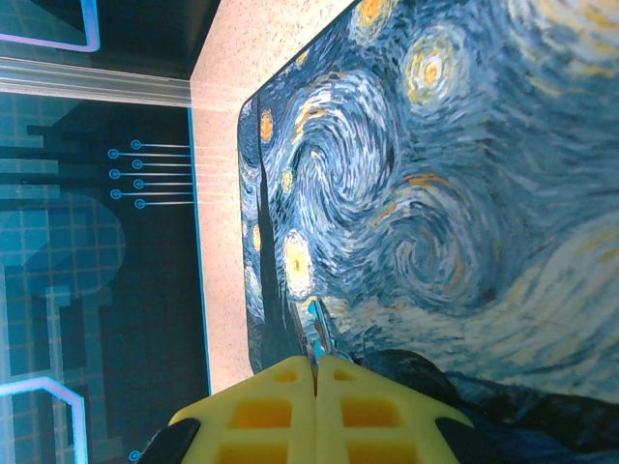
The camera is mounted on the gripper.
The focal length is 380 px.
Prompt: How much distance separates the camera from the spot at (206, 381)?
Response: About 72.6 cm.

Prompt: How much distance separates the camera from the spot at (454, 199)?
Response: About 7.6 cm.

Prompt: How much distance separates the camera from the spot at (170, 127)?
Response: About 72.8 cm.

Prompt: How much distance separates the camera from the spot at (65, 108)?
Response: About 65.0 cm.

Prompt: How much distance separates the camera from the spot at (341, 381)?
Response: About 7.6 cm.

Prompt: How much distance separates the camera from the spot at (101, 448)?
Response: About 64.0 cm.

